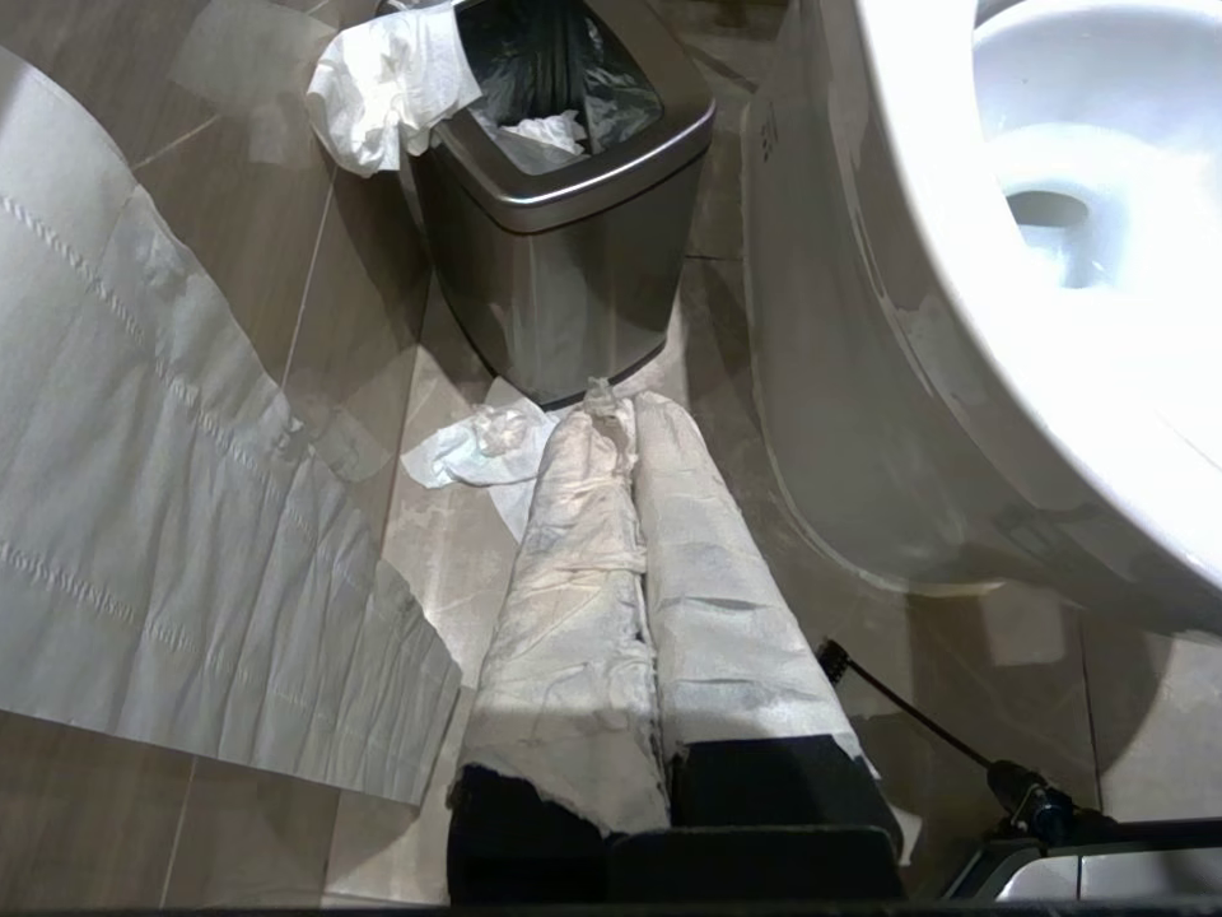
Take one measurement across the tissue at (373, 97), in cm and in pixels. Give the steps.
True size ≈ 10.5 cm
Opposite edges: (310, 117), (468, 68)
Apparent size = sqrt((468 - 310)^2 + (117 - 68)^2) = 165 px
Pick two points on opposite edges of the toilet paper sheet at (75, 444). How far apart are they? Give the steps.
True size ≈ 10.4 cm
Opposite edges: (17, 711), (133, 181)
Apparent size = sqrt((133 - 17)^2 + (711 - 181)^2) = 543 px
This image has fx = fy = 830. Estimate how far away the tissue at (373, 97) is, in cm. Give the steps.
Distance = focal length * true size / apparent size = 830 * 10.5 / 165 = 52.8 cm
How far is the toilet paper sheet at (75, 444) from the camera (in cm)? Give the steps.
Distance = focal length * true size / apparent size = 830 * 10.4 / 543 = 15.9 cm
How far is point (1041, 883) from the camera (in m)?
0.43
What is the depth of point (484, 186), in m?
0.53
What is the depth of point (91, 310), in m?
0.16
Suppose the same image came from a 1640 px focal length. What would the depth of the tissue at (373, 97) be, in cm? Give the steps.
Distance = focal length * true size / apparent size = 1640 * 10.5 / 165 = 104.4 cm
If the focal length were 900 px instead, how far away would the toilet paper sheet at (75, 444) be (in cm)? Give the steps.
Distance = focal length * true size / apparent size = 900 * 10.4 / 543 = 17.2 cm
